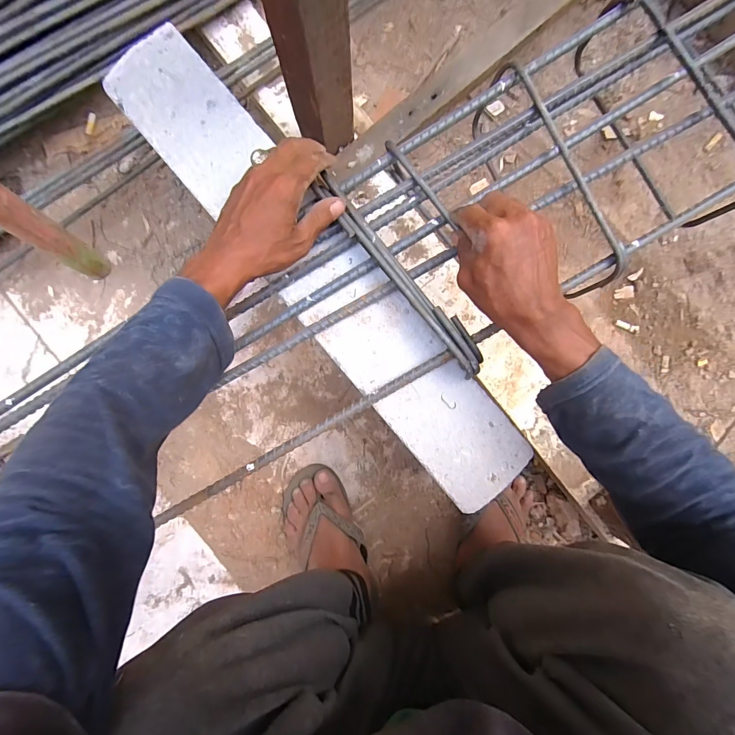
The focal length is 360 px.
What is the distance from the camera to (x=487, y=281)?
28.5cm

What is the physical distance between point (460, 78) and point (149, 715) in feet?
2.200

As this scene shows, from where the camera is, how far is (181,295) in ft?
0.875

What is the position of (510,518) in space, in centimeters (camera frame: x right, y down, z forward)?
(20.6, 21.7, 51.4)

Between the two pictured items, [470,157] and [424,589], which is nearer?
[470,157]

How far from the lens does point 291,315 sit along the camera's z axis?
35.5 cm

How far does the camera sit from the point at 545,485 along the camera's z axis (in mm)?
561

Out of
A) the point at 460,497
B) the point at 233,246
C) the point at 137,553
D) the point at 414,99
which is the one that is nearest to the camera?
the point at 137,553

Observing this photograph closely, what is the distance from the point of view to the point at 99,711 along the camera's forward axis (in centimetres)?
15.6

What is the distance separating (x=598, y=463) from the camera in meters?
0.301

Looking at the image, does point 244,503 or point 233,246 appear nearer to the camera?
point 233,246

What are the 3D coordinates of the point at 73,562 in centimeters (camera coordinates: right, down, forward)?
(-16.1, 10.7, 19.5)

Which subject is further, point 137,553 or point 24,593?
point 137,553

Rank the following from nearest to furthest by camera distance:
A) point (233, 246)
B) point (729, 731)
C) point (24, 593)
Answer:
point (729, 731) → point (24, 593) → point (233, 246)

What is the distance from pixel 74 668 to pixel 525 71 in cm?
56.0

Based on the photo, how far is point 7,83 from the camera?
18.26 inches

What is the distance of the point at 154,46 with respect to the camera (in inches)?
14.51

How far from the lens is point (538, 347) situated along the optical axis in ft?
0.936

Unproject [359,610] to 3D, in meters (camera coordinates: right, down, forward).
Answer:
(-0.010, 0.288, 0.424)

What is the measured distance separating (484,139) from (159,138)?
1.093ft

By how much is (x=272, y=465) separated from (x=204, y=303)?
0.351 meters

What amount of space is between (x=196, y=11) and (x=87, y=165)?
0.261 meters

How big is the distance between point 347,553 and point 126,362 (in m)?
0.391
